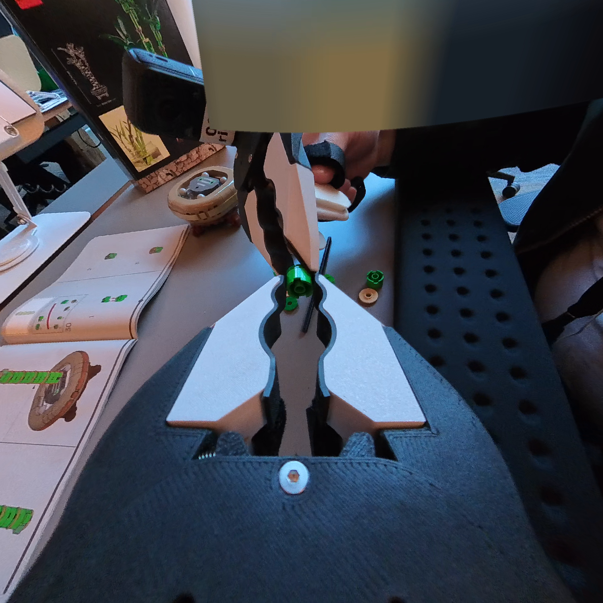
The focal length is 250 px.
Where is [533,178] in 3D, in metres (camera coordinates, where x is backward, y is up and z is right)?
(-1.358, 0.660, 1.247)

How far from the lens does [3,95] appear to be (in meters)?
0.340

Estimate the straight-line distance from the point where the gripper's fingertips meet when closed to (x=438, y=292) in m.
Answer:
0.125

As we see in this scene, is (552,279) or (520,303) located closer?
(520,303)

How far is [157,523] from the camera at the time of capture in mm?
44

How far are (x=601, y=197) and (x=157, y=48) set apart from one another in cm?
58.4

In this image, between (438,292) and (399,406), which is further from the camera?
(438,292)

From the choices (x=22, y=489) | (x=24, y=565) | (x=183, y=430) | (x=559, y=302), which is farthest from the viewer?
(x=559, y=302)

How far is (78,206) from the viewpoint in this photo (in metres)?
0.489

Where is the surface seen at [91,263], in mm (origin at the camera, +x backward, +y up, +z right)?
(-366, 55, -304)

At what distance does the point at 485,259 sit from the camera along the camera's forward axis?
0.218m

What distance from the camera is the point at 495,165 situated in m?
0.307

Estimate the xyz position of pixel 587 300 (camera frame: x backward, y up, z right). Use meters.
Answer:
(-0.204, 0.001, 0.230)

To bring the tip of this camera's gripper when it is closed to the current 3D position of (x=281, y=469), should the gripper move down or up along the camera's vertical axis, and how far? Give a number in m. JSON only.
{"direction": "down", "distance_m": 0.049}

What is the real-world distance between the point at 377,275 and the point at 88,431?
0.947 ft

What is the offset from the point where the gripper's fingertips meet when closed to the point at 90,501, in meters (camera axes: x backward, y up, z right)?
(0.102, -0.054, -0.041)

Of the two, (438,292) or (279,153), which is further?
(438,292)

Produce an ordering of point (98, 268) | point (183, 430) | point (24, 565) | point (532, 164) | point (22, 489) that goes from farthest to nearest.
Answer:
point (98, 268) → point (532, 164) → point (22, 489) → point (24, 565) → point (183, 430)

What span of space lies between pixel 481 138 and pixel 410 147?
7.9cm

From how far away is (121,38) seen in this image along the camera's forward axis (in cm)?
35.6

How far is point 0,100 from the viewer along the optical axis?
33.7 centimetres

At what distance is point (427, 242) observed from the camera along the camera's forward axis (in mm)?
241

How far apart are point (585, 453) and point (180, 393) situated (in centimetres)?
20.3

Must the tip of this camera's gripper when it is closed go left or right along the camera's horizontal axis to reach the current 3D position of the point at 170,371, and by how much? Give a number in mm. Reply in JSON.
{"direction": "left", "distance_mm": 40}

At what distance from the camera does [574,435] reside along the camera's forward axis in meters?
0.139

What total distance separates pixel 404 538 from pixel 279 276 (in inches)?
4.15

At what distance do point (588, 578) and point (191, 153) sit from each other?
0.643 m
